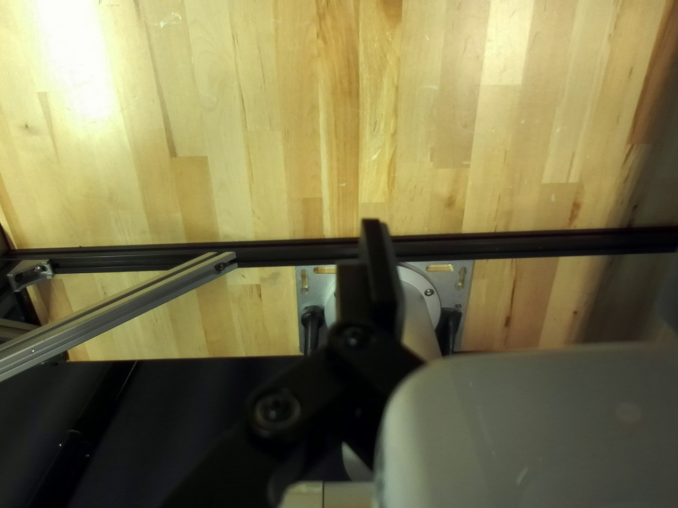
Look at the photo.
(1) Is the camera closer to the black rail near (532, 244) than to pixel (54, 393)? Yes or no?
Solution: Yes
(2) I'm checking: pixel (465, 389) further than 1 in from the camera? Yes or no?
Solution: Yes
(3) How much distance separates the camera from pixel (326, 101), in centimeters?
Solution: Somewhere near 44.2 cm.
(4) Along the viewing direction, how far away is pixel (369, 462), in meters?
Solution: Maybe 0.106 m.
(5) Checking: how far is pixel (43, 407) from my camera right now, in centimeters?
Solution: The camera is 76.4 cm from pixel (43, 407).
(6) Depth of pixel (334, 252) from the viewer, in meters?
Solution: Depth: 0.509 m.
